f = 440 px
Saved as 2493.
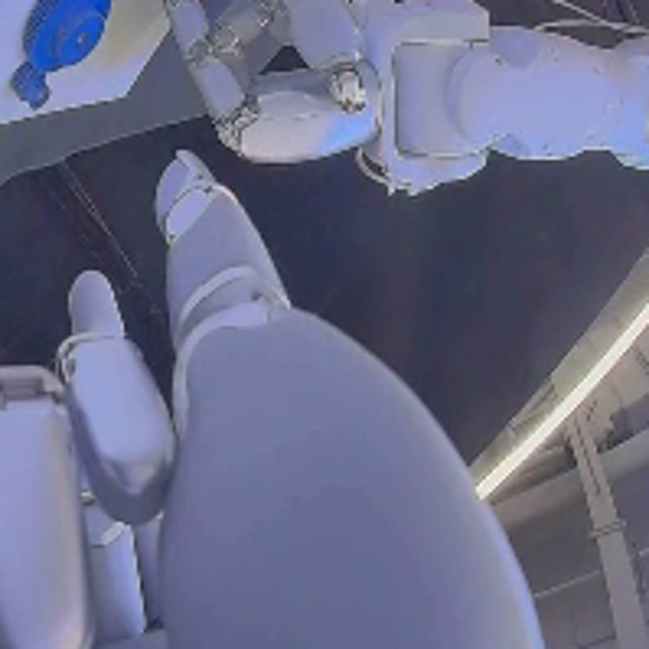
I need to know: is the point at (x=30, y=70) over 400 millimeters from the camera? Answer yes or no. no
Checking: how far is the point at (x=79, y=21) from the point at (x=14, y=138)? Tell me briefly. About 115 millimeters, straight-line.
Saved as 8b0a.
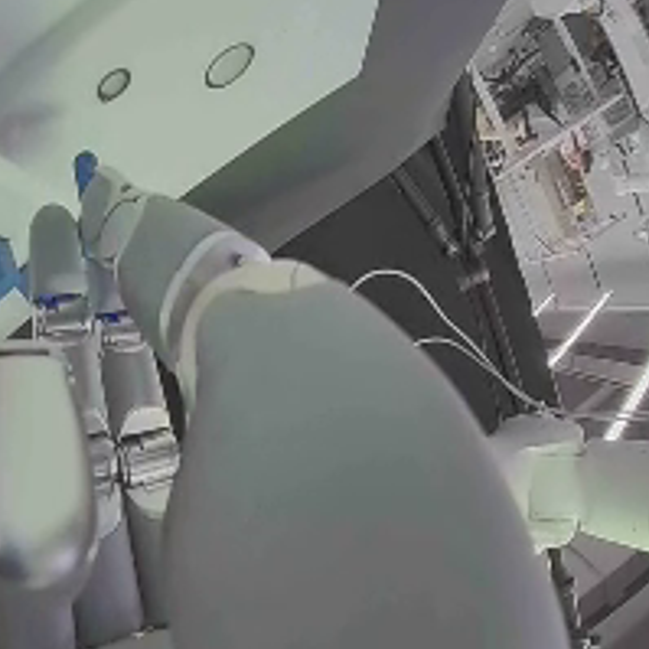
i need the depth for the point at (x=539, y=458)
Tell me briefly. It's roughly 450 millimeters from the lens.
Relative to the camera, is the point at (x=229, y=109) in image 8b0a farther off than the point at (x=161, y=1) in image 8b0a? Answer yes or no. yes
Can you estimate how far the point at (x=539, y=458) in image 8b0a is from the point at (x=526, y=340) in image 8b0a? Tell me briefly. roughly 1058 millimeters
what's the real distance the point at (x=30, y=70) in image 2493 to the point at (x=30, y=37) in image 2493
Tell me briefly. Estimated: 25 millimeters.
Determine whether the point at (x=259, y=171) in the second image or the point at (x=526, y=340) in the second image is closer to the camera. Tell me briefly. The point at (x=259, y=171) in the second image, it seems.
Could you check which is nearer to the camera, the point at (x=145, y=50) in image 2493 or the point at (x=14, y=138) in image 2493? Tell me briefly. Going with the point at (x=14, y=138) in image 2493.
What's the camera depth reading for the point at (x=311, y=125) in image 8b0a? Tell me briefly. The depth is 296 millimeters.
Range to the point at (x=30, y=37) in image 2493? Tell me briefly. Roughly 193 millimeters.
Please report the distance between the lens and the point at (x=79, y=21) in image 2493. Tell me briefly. The camera is 208 millimeters from the point at (x=79, y=21) in image 2493.
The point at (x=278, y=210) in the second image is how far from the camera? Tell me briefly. 465 millimeters or so.
